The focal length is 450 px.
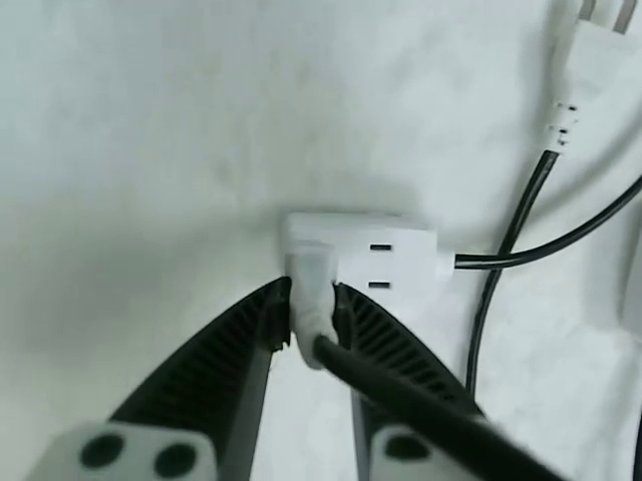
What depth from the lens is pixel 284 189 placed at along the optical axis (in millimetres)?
158

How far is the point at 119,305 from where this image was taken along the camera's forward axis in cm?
16.2

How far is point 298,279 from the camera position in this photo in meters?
0.128

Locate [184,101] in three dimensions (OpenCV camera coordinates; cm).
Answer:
(-4.4, -4.4, 15.3)

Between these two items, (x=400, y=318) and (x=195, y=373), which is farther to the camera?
(x=400, y=318)

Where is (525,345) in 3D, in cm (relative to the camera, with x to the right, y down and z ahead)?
(7.8, 4.1, 17.0)

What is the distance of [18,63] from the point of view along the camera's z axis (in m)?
0.149

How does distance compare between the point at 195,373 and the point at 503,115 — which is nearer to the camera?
the point at 195,373

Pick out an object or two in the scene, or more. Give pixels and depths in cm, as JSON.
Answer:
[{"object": "plug", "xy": [312, 325], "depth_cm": 11.5}, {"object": "outlet socket", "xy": [386, 252], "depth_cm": 14.3}]

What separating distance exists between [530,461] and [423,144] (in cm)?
11.4

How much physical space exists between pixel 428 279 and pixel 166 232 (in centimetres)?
9.0

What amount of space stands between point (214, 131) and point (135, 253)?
50mm

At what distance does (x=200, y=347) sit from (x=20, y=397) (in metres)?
0.109

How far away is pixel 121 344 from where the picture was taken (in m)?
0.164

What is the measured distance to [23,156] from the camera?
153mm

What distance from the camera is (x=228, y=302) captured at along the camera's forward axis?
16.3 centimetres

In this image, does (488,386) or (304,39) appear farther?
(488,386)

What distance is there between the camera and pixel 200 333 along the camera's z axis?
107mm
